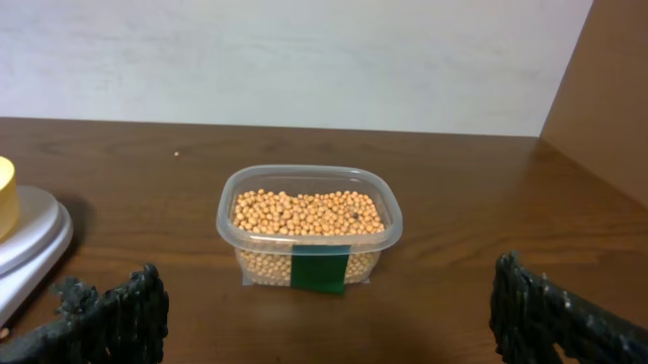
I want to know the distance between the gripper fingertips and the green label located at (318, 271). Measure in inches. Answer in JSON.
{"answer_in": 7.1}

Where does the white scale located at (34, 244) sit laterally compared with the fingertips (inches)? Answer in JSON. Count right as positive.
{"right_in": -9.5}

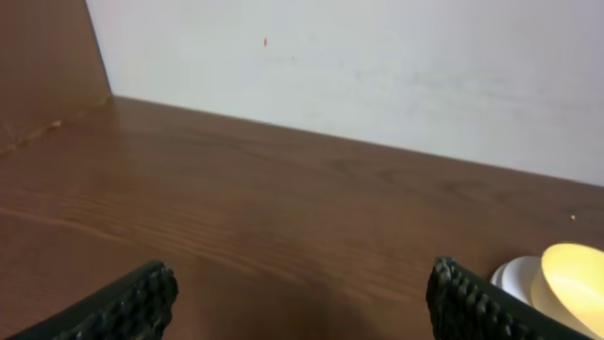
I want to know the distance between the gripper fingertips and the yellow scoop located at (571, 261). Measure in inches. Answer in JSON.
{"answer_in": 14.9}

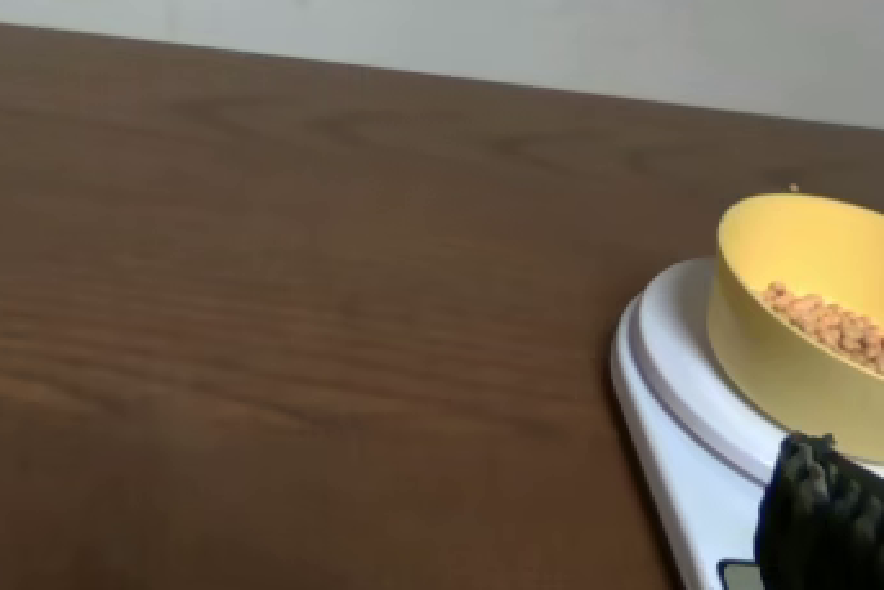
I want to know the distance between the gripper fingertips and the pale yellow bowl located at (807, 240). Measure in inches. Answer in JSON.
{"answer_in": 12.9}

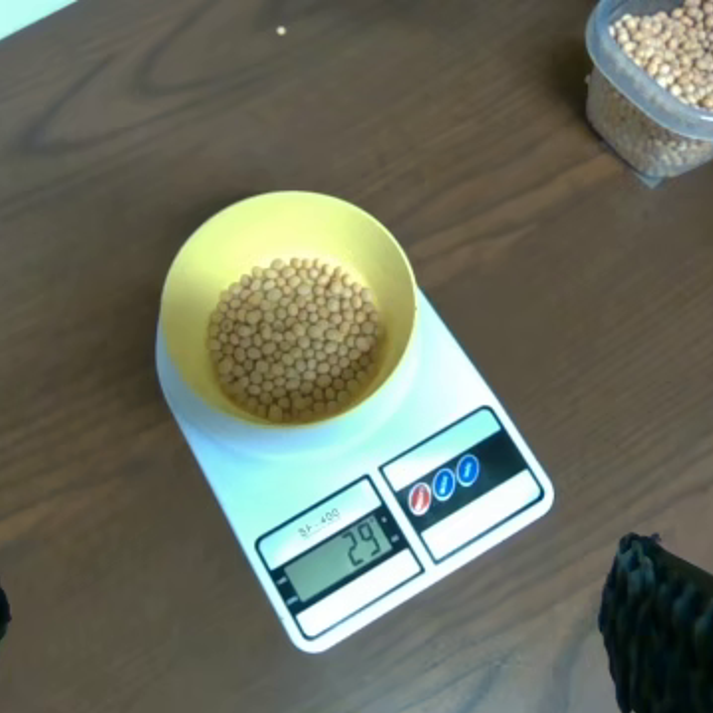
I want to know the distance between the gripper fingertips and the white scale located at (370, 513). Measure in inches. Answer in JSON.
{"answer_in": 9.4}

